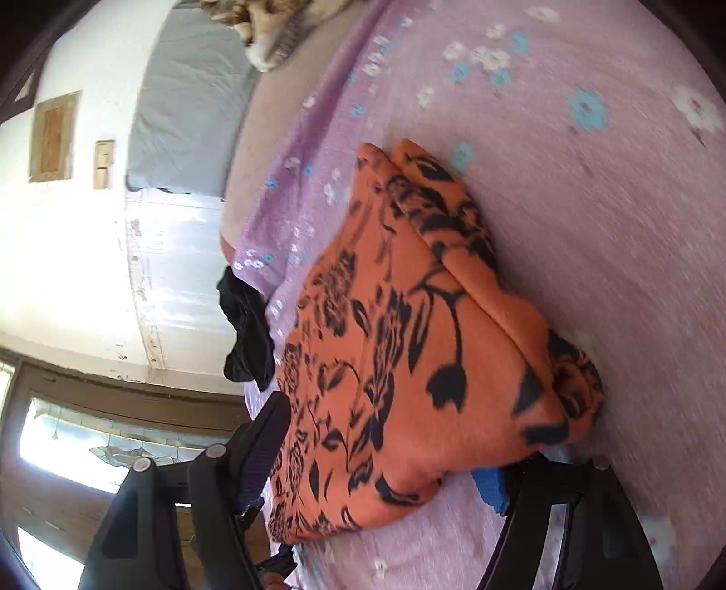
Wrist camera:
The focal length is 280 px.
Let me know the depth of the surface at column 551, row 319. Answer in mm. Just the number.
91

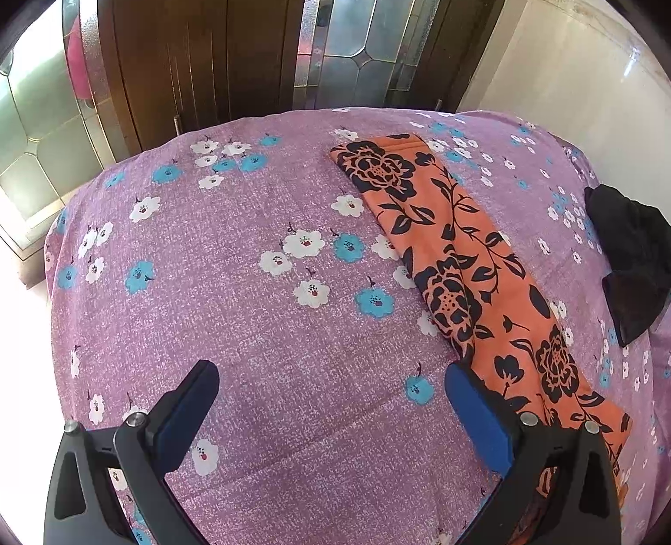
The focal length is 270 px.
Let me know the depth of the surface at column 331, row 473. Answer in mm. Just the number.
106

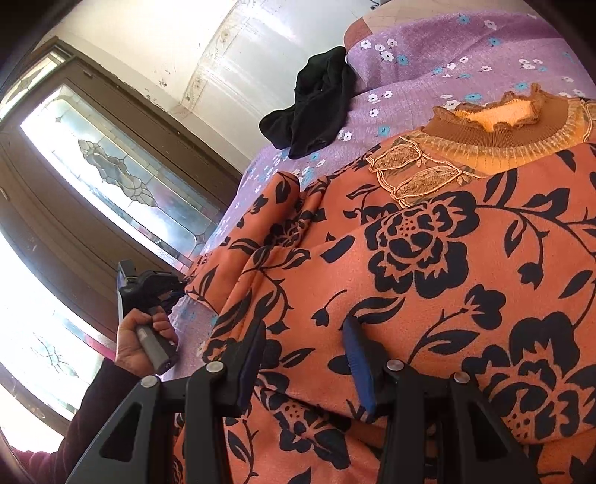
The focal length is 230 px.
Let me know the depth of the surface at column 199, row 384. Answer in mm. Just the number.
64

